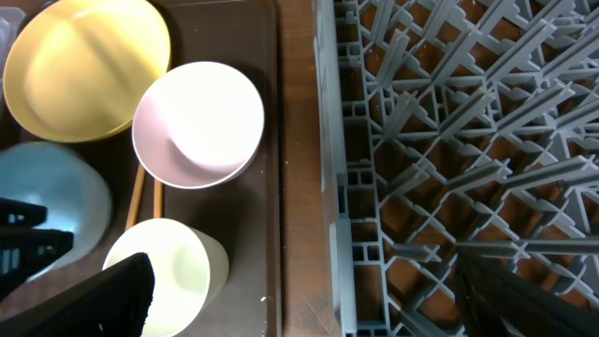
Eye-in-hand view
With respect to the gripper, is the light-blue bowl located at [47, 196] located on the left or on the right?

My answer: left.

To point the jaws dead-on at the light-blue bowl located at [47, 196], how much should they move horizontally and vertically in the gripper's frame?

Shift 21.8 centimetres to the left and 6.0 centimetres down.

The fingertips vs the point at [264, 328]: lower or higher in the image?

In the image, the fingertips appear higher than the point at [264, 328].

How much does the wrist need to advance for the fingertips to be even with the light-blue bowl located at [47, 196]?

Approx. 15.4 centimetres.

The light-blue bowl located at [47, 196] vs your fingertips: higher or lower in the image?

In the image, the light-blue bowl located at [47, 196] appears higher than the fingertips.

